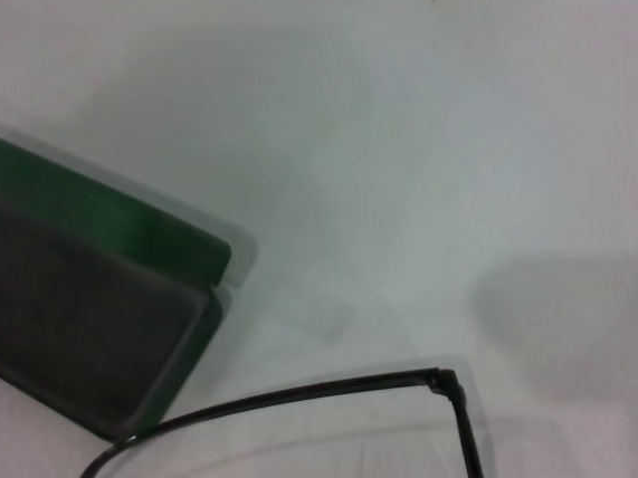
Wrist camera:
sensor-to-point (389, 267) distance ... 266 mm
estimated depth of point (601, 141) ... 275 mm
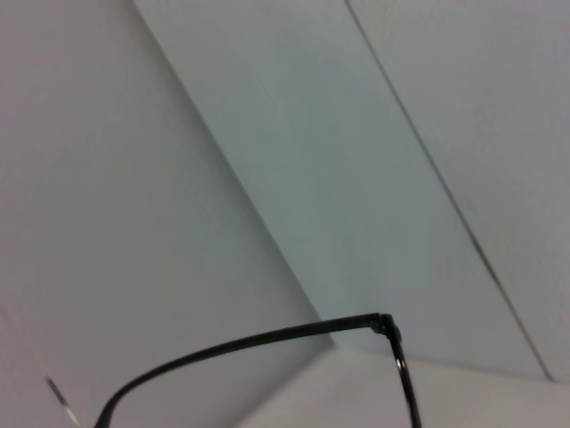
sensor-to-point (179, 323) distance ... 746 mm
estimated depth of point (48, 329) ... 659 mm
